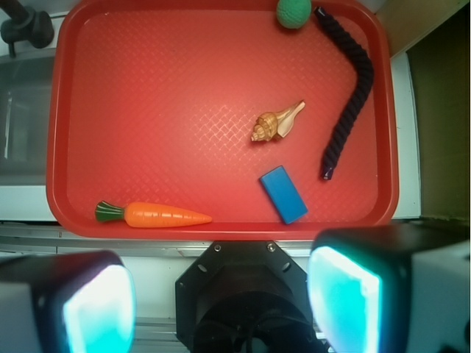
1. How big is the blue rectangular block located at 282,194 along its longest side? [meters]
0.064 m.
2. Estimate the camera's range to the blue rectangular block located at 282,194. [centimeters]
27.8 cm.
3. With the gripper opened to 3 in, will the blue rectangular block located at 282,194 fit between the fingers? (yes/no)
Yes.
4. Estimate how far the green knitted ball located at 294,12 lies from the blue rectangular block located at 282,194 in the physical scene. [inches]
8.3 in.
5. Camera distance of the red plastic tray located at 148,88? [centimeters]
29.1 cm.
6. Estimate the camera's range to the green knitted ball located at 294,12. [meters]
0.270 m.
